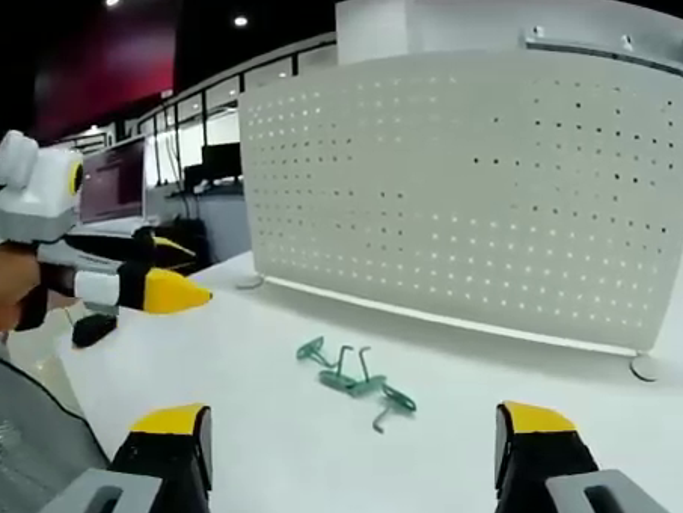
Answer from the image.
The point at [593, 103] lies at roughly 24.3 cm from the camera.
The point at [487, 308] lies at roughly 39.7 cm from the camera.
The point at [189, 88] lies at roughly 471.0 cm from the camera.
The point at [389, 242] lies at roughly 45.3 cm from the camera.
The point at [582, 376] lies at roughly 28.0 cm from the camera.
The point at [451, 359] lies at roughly 35.8 cm from the camera.
